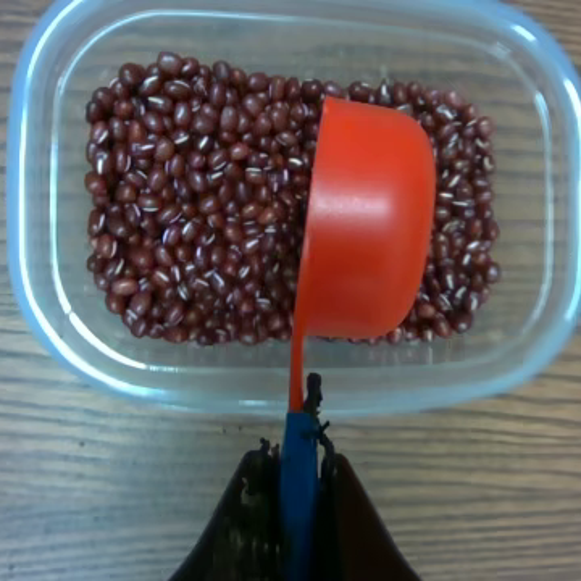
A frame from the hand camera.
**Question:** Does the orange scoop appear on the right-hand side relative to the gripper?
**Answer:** yes

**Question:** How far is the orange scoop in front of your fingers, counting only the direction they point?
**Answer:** around 5.8 cm

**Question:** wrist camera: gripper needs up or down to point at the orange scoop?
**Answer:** up

